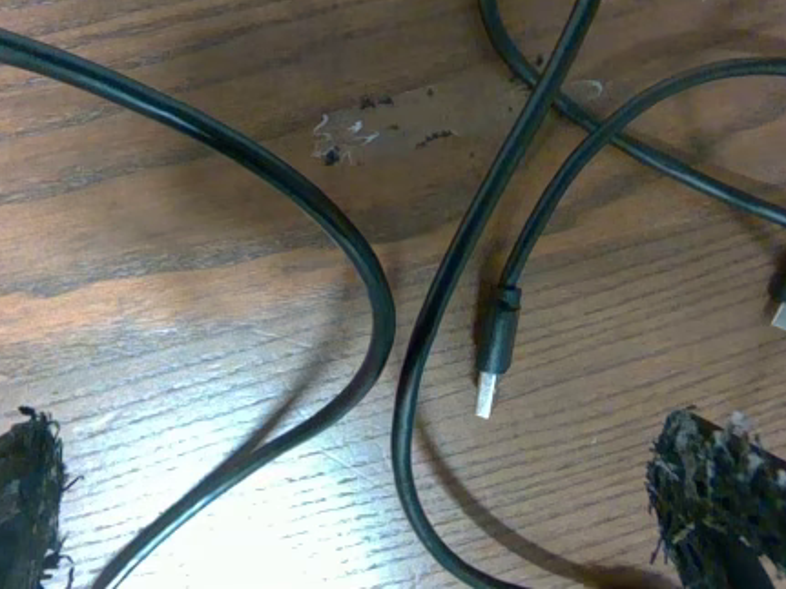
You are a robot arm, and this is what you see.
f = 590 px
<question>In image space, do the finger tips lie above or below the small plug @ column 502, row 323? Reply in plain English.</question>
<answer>In the 2D image, the finger tips are below the small plug @ column 502, row 323.</answer>
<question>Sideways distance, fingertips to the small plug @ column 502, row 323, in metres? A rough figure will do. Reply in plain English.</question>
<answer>0.04 meters right, roughly.</answer>
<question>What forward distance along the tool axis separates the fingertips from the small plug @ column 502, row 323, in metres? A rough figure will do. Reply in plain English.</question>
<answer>Approximately 0.07 meters.</answer>
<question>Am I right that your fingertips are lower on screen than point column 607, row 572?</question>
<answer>No.</answer>
